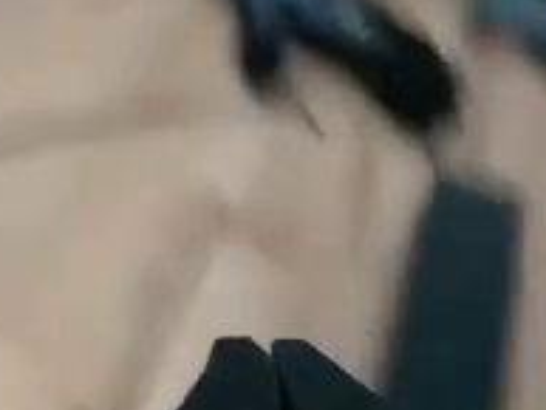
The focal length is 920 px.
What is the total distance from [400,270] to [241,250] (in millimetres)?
87

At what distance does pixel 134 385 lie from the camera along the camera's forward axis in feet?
1.379

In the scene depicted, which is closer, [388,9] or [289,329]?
[289,329]

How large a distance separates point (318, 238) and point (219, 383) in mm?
420

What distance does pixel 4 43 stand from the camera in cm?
56.9

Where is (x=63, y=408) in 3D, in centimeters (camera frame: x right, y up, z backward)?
(-9.5, -9.2, -40.5)

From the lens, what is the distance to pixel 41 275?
0.453 m

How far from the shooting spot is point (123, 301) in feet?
1.484

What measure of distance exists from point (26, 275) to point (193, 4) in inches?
10.35

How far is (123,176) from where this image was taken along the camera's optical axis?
51.1cm

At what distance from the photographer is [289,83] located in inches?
23.48

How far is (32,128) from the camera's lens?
52.2 cm

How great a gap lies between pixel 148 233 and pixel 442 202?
16.8 centimetres

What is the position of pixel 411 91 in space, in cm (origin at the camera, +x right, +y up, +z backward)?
(8.8, 7.3, -60.5)

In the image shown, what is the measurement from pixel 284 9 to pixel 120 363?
1.016 feet

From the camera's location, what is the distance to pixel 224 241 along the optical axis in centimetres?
49.3

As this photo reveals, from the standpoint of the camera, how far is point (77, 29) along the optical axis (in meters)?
0.592

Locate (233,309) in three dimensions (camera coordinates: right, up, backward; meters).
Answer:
(-0.021, -0.053, -0.462)

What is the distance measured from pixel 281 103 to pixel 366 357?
190mm
